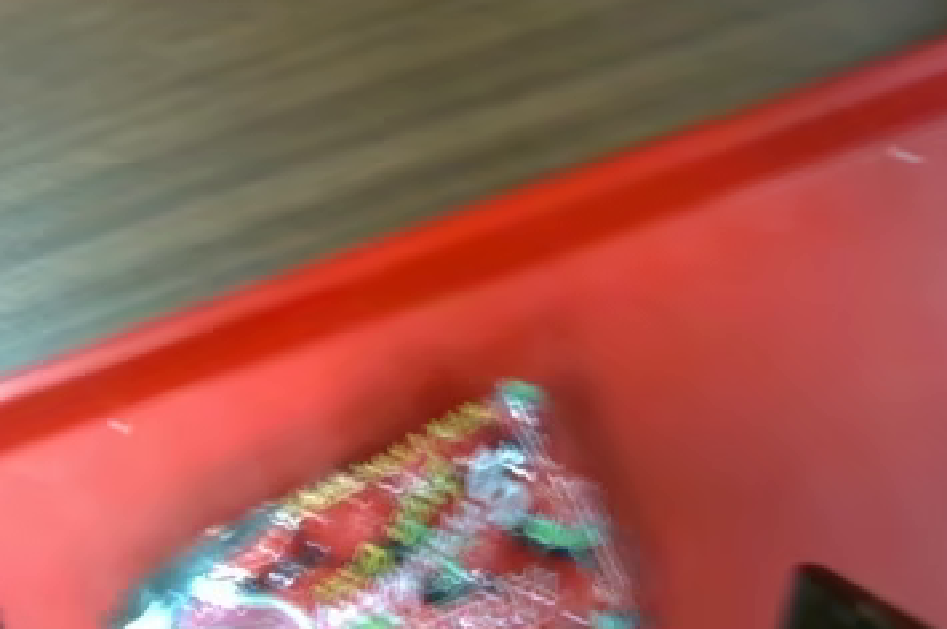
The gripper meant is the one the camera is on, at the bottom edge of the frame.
the large red serving tray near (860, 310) left-right relation to gripper	right
left/right shift for the red wrapper (cm; use signs: + is right)	+0.2
depth at the large red serving tray (cm)	18.0
